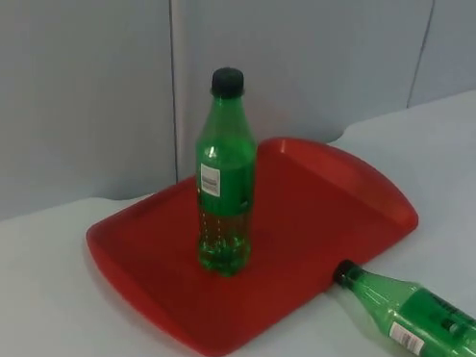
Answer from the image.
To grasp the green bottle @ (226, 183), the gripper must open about 5.9 centimeters.
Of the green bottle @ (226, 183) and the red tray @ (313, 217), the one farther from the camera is the red tray.
